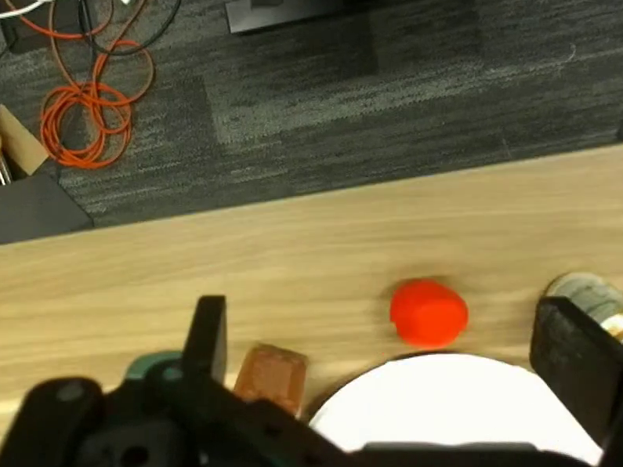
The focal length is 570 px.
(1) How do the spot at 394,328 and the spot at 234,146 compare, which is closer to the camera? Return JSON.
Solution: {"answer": "spot at 394,328"}
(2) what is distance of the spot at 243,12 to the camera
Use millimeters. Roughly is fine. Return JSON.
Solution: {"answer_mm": 1313}
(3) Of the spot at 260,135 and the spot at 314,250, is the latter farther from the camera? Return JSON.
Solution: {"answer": false}
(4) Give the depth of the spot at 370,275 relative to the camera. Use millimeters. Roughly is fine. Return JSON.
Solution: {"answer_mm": 385}
